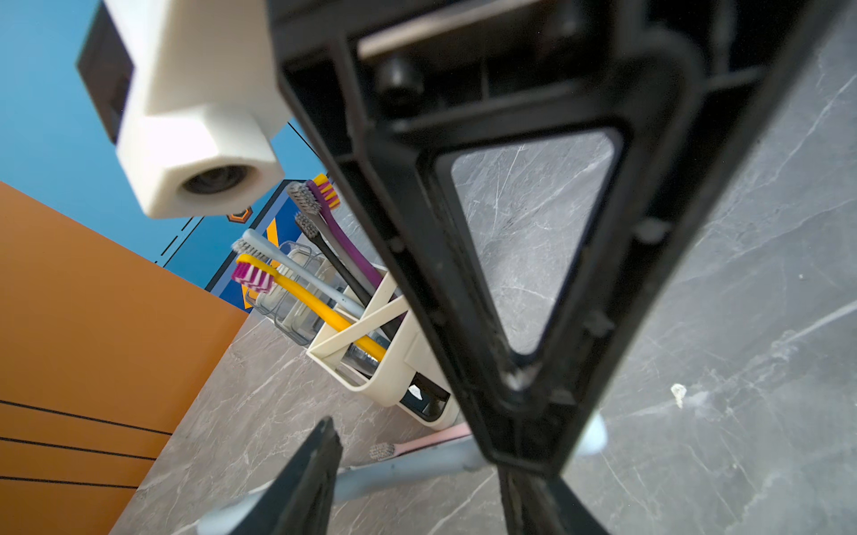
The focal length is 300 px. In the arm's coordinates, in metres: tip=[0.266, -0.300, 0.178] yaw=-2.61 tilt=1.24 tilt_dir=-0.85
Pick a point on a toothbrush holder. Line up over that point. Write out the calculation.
Toothbrush holder: at (394, 365)
Going straight down, the gripper lands at: (540, 491)
Offset right in the picture: about -0.051 m
Offset up in the picture: about 0.053 m
Picture right, in the arm's axes = (cos(yaw), sin(yaw)) = (cos(-2.61), sin(-2.61)) = (-0.862, -0.507)
Picture up, in the arm's axes = (-sin(yaw), cos(yaw)) = (0.507, -0.862)
Move = offset right * picture right + offset up * picture up = -0.051 * (-0.862, -0.507) + 0.053 * (0.507, -0.862) = (0.071, -0.020) m
Target = tip + move = (0.266, -0.300) + (0.071, -0.020) = (0.337, -0.320) m
Distance to move = sqrt(0.071^2 + (-0.020)^2) = 0.074 m
Already lined up (within 0.02 m)? 0.074 >= 0.02, so no
